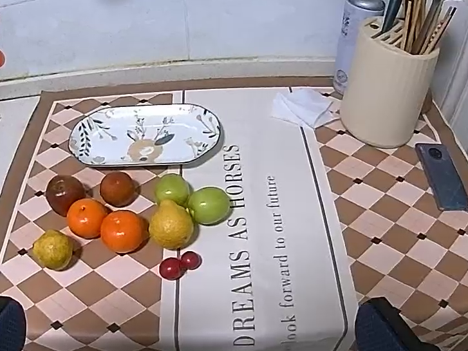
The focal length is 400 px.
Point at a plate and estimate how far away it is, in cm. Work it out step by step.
Location: (115, 136)
Endpoints: (70, 136), (220, 134)
Span in the image = sqrt((220 - 70)^2 + (136 - 134)^2) = 150 px
True span ≈ 28.0 cm
Distance = focal length * true span / span in the image = 400 * 28.0 / 150 = 74.7 cm
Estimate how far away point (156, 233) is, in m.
0.556
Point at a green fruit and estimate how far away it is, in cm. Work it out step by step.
Location: (208, 205)
Endpoints: (192, 215), (226, 194)
Span in the image = sqrt((226 - 192)^2 + (215 - 194)^2) = 40 px
True span ≈ 5.9 cm
Distance = focal length * true span / span in the image = 400 * 5.9 / 40 = 59.0 cm
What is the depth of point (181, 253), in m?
0.572
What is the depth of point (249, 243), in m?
0.575
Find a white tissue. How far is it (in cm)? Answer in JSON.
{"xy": [301, 107], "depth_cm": 75.3}
